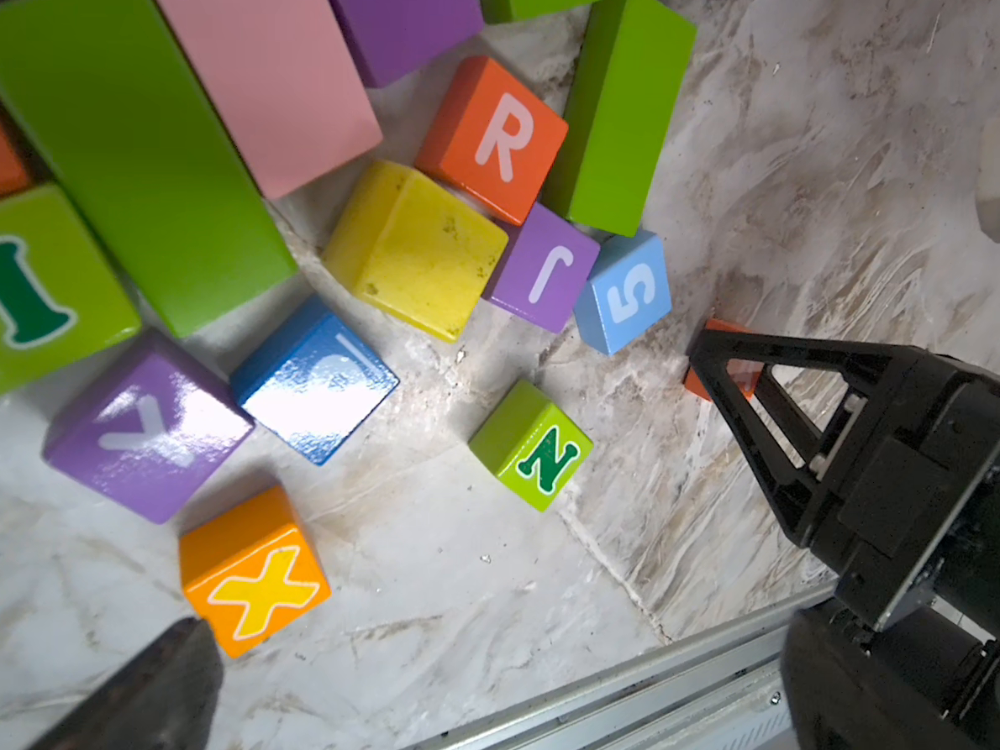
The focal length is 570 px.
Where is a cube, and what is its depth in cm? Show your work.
Position in the image: (412, 252)
Endpoints: (343, 212), (485, 284)
Size in the image = √((485 - 343)² + (284 - 212)²) = 159 px
Physical size ≈ 3.7 cm
Depth = focal length · physical size / size in the image = 570 · 3.7 / 159 = 13.3 cm
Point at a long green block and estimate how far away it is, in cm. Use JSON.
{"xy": [641, 39], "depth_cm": 15.6}
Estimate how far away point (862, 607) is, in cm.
14.9
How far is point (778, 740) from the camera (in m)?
0.448
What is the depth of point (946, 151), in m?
0.296
